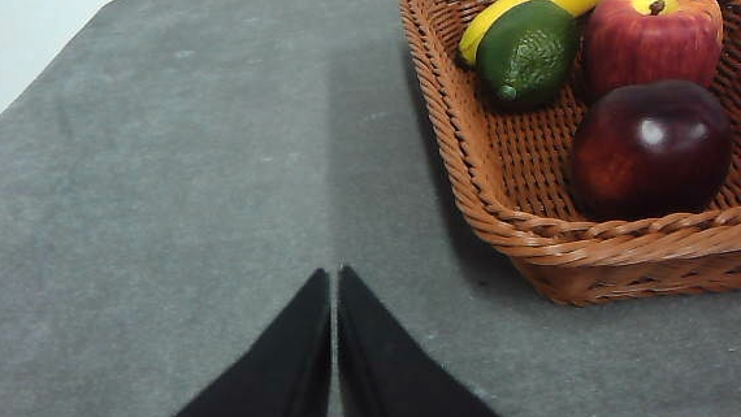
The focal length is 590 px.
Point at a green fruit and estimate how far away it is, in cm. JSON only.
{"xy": [525, 55], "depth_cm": 33.7}
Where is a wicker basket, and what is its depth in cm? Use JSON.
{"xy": [505, 161], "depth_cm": 32.7}
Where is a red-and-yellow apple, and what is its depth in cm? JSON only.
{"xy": [653, 31], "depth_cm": 30.2}
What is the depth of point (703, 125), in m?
0.242
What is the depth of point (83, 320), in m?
0.281
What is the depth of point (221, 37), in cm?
56.6
